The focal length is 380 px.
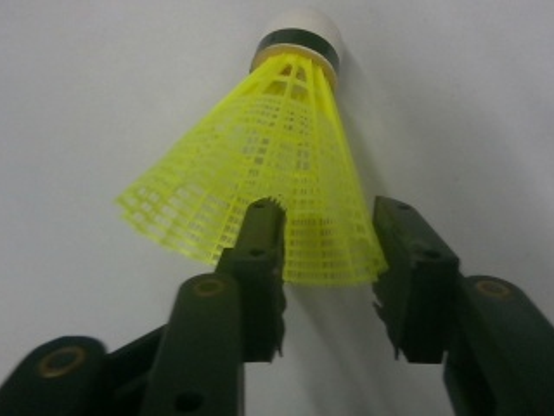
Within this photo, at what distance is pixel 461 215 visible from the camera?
0.394 feet

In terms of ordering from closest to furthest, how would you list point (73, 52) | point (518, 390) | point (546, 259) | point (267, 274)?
point (518, 390) < point (267, 274) < point (546, 259) < point (73, 52)

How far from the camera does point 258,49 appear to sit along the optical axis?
0.09 m

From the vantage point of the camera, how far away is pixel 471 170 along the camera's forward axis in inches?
4.79

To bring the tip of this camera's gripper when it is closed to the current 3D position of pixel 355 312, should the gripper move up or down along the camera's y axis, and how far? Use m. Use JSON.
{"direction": "down", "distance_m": 0.027}

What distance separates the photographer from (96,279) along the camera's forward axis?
12.8 cm

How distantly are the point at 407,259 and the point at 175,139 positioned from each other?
9.2 cm

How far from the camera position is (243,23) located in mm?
135

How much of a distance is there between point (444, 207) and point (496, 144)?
2.8cm

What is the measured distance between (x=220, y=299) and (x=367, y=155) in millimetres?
79

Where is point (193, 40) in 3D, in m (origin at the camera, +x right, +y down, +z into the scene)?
(-0.030, -0.060, 0.136)

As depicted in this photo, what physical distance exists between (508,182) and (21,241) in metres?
0.17

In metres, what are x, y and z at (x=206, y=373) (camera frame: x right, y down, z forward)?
(-0.009, 0.022, 0.051)

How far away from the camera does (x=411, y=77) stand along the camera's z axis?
0.418 ft

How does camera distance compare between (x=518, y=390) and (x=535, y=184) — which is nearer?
(x=518, y=390)

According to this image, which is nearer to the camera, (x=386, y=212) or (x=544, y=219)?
(x=386, y=212)

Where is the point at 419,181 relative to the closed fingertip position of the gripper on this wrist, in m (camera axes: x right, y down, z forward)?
(0.034, -0.015, 0.011)

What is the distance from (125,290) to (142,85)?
72 millimetres

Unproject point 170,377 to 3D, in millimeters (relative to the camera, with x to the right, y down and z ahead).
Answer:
(-14, 22, 50)

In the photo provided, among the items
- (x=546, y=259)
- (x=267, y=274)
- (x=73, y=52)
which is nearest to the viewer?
(x=267, y=274)

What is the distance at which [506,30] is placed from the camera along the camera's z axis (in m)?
0.13

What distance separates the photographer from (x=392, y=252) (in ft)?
0.26

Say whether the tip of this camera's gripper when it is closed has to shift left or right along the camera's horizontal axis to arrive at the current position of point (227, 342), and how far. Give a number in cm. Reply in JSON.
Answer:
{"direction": "left", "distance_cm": 2.0}

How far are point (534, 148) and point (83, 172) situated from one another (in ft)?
0.50

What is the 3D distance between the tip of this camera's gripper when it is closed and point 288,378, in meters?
0.05

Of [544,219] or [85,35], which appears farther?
[85,35]

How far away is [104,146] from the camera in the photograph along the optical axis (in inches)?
5.27
